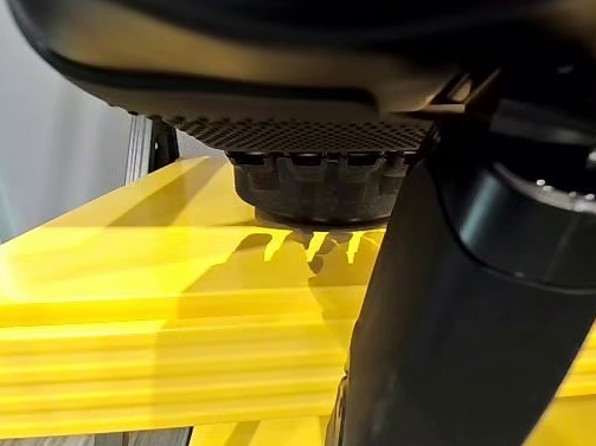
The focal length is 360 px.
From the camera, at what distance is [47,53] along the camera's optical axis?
0.067 meters

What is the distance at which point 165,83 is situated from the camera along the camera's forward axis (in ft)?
0.215

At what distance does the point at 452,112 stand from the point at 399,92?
0.012m

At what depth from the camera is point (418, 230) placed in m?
0.069

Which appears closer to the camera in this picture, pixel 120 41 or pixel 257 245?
pixel 120 41

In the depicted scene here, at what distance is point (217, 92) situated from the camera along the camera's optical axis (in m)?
0.066

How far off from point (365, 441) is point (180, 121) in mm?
80

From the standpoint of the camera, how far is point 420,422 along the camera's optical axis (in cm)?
7.2

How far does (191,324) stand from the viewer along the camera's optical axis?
0.434ft

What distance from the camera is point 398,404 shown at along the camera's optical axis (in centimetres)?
7.3

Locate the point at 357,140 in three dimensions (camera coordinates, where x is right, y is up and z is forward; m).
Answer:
(0.014, 0.019, 0.083)

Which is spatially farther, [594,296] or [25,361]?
[25,361]

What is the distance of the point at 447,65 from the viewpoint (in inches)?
2.23

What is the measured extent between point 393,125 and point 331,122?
1.3 centimetres

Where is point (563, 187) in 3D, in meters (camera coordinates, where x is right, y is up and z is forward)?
(0.042, 0.006, 0.054)

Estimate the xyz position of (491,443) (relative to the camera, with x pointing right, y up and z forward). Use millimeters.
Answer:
(40, -45, 71)

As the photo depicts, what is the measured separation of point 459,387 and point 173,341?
3.94 inches

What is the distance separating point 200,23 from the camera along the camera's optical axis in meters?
0.054

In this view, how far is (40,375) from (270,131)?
13.1cm

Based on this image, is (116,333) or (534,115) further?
(116,333)

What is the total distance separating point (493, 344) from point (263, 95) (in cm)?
6.1
